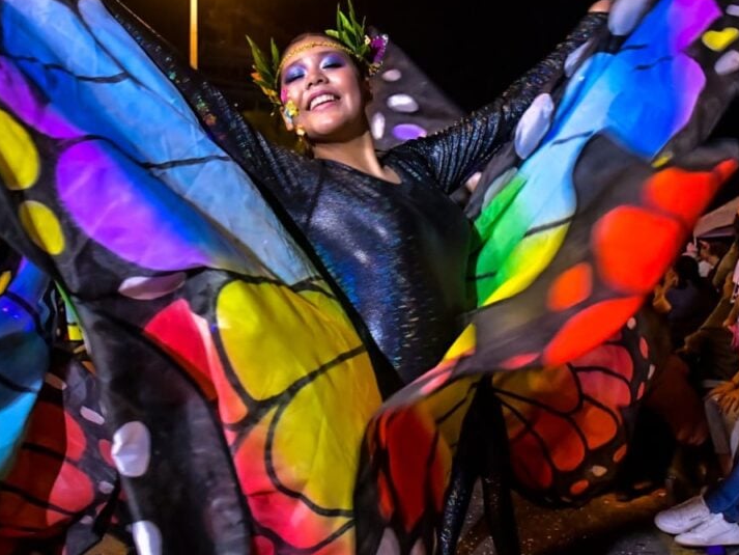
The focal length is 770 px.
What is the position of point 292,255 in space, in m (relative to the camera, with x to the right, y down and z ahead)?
(-0.14, -0.04, 1.44)

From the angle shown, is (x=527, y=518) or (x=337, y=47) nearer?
(x=337, y=47)

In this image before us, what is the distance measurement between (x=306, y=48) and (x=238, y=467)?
1.09 metres

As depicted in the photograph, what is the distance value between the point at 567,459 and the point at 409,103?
1.23 m

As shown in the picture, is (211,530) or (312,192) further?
(312,192)

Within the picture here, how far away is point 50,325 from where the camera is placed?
70.7 inches

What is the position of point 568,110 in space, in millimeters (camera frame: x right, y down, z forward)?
(464, -389, 1804)

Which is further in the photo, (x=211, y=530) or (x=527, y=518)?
(x=527, y=518)

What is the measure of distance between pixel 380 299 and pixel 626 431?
33.0 inches

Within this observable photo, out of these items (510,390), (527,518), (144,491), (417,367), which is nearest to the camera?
(144,491)

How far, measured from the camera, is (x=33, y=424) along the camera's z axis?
1.75 meters

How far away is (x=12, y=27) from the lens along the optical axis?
137 cm

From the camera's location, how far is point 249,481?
1219 mm

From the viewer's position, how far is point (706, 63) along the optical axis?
1.63 m

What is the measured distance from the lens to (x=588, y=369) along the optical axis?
1.93m

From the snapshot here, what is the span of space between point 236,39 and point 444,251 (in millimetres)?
16426

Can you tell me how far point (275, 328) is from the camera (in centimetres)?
126

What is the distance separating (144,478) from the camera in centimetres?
120

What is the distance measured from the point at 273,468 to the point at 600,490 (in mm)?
1198

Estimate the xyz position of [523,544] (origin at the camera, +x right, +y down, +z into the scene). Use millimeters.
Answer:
(653, 1127, 3269)

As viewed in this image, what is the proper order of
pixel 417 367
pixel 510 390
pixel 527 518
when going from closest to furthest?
pixel 417 367 → pixel 510 390 → pixel 527 518

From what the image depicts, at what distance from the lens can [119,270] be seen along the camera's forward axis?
48.8 inches

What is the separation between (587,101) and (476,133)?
32cm
